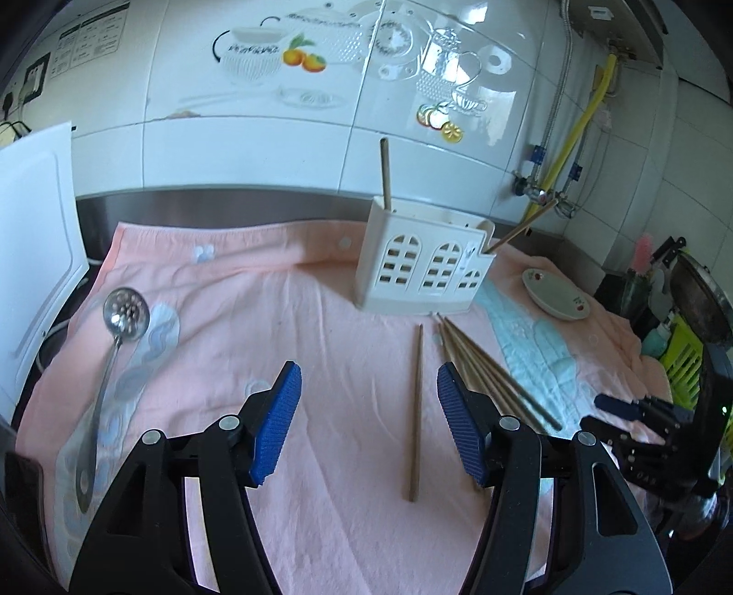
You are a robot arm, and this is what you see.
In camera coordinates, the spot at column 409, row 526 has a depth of 0.167 metres.
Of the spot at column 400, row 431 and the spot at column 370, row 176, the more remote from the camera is the spot at column 370, row 176.
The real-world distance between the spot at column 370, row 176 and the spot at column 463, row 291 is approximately 0.235 metres.
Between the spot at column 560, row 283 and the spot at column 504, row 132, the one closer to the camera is the spot at column 504, row 132.
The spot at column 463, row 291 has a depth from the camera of 0.405 metres.
